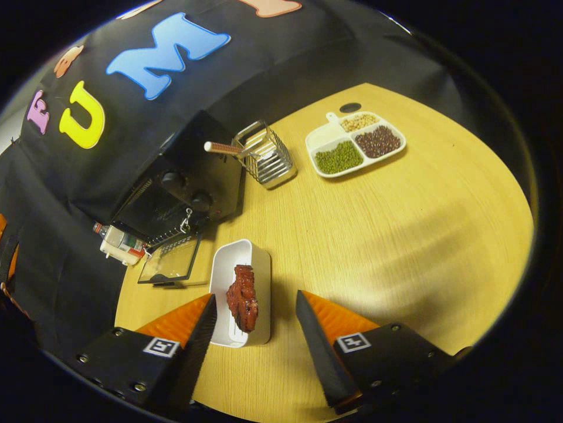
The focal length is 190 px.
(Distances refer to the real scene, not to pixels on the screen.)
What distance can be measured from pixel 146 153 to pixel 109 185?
0.964 ft

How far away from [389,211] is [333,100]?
1.269 feet

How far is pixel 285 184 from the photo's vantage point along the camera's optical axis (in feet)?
1.056

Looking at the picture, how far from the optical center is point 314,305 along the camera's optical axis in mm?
115

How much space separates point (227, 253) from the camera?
24.2 cm

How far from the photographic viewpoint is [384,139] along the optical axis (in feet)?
0.769

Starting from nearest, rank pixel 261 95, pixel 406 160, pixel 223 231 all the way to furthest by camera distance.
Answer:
1. pixel 406 160
2. pixel 223 231
3. pixel 261 95

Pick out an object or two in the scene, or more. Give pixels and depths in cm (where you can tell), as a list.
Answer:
- table (403,234): 17.2 cm
- white rectangular dish (239,264)
- electric oven (180,188): 26.6 cm
- food (242,296)
- wire basket (265,155)

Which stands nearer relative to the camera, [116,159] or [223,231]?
[223,231]

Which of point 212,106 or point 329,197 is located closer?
point 329,197

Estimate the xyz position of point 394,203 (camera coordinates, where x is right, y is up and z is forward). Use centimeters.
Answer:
(13.7, 1.1, 19.6)

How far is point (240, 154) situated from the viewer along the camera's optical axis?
0.861 feet

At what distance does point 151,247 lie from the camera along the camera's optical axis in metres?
0.403

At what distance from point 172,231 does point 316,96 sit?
0.543m

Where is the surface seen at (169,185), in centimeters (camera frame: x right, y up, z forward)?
(-17.4, 4.8, 25.4)

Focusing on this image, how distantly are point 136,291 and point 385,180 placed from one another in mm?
747

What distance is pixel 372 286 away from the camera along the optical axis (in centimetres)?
16.0

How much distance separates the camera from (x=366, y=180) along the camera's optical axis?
236 mm
